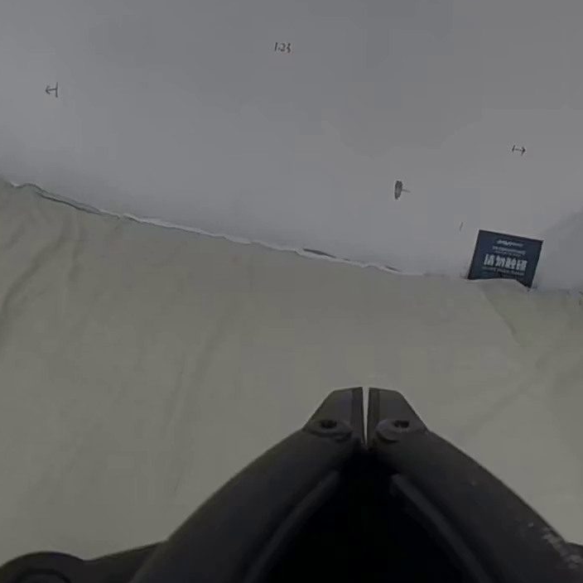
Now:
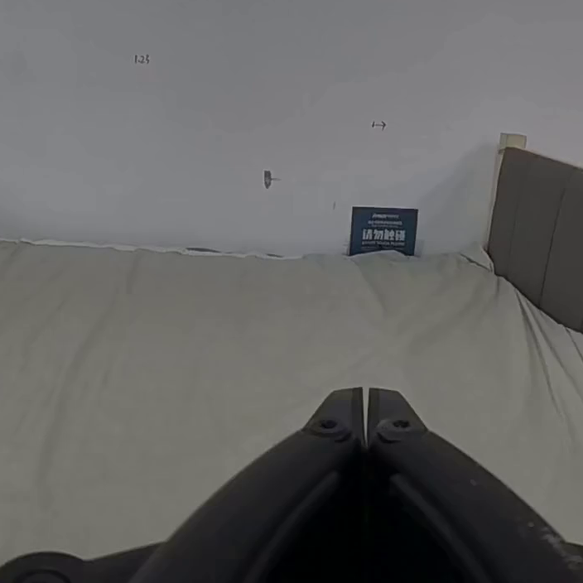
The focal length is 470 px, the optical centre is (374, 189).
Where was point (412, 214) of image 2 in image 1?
[537, 244]
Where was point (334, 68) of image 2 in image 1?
[481, 85]
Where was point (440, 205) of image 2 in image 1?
[564, 240]
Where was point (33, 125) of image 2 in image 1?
[153, 98]
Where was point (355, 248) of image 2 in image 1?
[476, 273]
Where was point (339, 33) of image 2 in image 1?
[490, 50]
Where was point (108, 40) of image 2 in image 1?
[248, 22]
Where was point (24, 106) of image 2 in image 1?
[145, 77]
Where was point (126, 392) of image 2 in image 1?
[261, 407]
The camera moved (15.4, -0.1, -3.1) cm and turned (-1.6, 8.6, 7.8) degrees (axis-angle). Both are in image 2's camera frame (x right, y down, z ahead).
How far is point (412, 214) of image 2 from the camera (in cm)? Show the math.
In image 1: (537, 244)
Lens distortion: too large to triangulate
Depth by eye ≈ 126.1 cm
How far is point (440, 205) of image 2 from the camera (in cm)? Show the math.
In image 1: (564, 240)
Lens distortion: too large to triangulate
Depth by eye ≈ 127.1 cm
